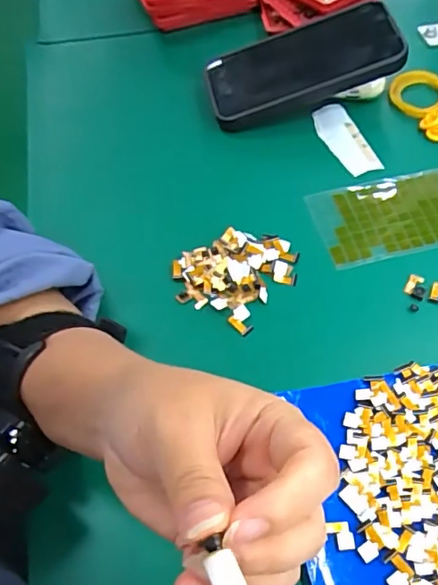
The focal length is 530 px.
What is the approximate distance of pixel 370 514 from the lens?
269 millimetres

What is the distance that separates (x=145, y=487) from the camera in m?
0.205

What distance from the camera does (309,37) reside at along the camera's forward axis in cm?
48.3

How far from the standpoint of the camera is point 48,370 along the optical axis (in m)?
0.247

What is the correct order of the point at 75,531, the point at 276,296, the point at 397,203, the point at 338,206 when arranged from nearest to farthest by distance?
the point at 75,531, the point at 276,296, the point at 338,206, the point at 397,203

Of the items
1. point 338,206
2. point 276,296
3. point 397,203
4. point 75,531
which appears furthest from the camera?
point 397,203

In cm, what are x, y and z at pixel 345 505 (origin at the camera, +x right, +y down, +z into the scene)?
(7.0, 11.9, 27.6)

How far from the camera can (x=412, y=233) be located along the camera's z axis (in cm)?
38.4

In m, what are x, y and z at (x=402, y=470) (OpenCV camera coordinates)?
(0.104, 0.101, 0.281)

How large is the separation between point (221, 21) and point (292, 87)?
13.7 cm

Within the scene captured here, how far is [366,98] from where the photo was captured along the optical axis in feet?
1.567

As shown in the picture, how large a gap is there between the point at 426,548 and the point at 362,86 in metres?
0.370

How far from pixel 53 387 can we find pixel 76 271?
3.40 inches

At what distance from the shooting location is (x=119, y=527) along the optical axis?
28.2cm

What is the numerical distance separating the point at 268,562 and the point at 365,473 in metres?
0.152

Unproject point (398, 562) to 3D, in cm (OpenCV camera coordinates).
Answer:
(9.4, 14.1, 25.4)

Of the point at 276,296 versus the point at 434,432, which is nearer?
the point at 434,432

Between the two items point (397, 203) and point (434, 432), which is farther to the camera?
point (397, 203)

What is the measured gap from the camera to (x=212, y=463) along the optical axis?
0.539 ft

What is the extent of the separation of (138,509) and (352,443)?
14.1 centimetres

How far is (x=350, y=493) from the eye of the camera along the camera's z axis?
0.914ft

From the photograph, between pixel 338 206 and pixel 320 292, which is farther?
pixel 338 206

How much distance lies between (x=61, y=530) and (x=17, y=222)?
0.179 m
